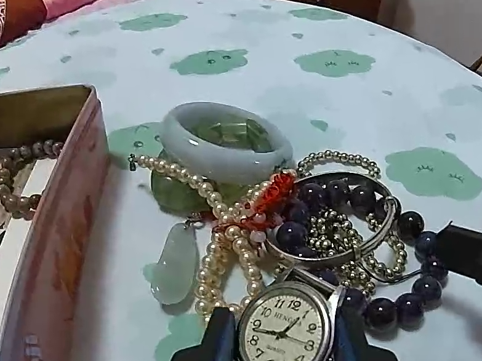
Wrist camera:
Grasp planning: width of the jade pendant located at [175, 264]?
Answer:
1.7 cm
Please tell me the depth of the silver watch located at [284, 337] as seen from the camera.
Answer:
11.5 cm
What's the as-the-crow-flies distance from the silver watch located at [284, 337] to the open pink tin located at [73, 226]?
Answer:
10.3 cm
